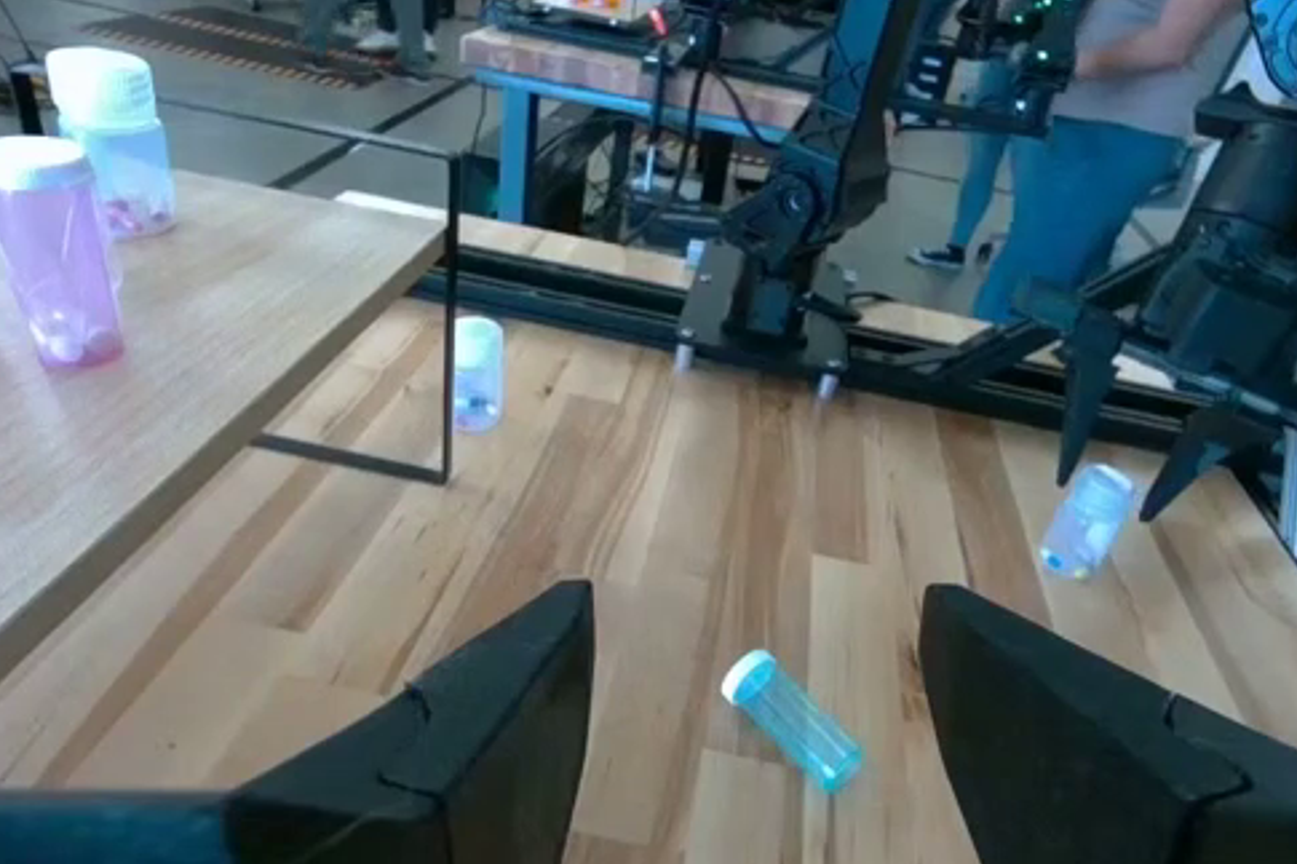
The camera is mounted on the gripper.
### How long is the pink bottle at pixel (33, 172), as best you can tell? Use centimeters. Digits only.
6.4

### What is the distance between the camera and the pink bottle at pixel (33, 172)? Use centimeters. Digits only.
22.8

